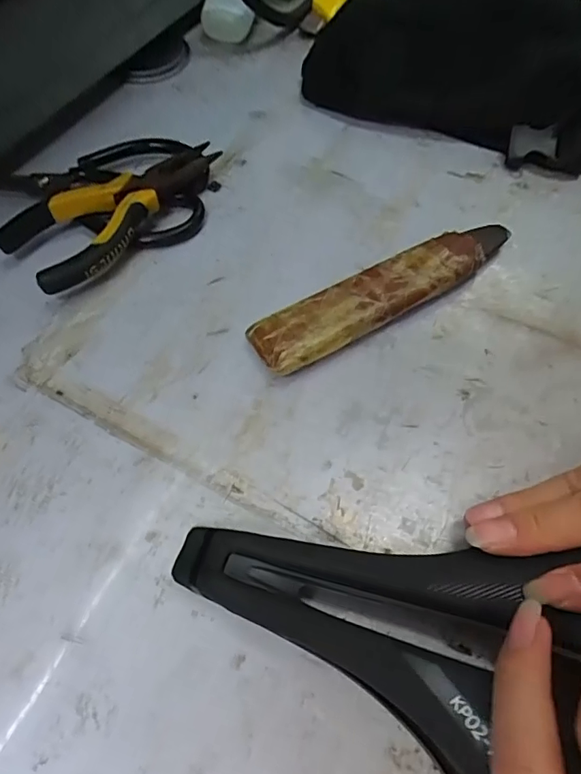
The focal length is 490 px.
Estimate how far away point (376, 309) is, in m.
0.297
